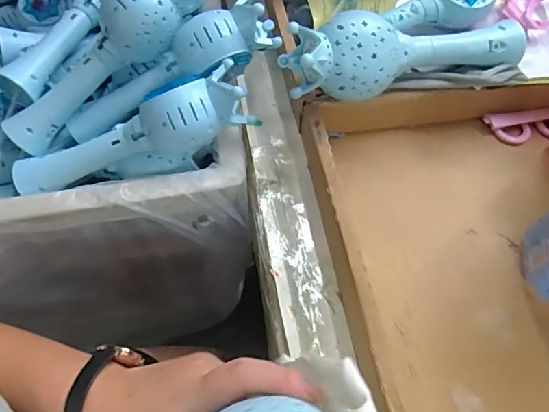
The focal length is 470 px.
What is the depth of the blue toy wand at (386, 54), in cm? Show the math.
Edge pixels: (279, 57), (522, 55)
True span ~ 22.3 cm
Span in the image = sqrt((522 - 279)**2 + (57 - 55)**2) = 243 px
Distance from the camera = focal length * true span / span in the image = 470 * 22.3 / 243 = 43.1 cm
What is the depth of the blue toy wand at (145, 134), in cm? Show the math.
Edge pixels: (19, 195), (246, 91)
True span ~ 24.1 cm
Span in the image = sqrt((246 - 19)**2 + (195 - 91)**2) = 250 px
Distance from the camera = focal length * true span / span in the image = 470 * 24.1 / 250 = 45.3 cm
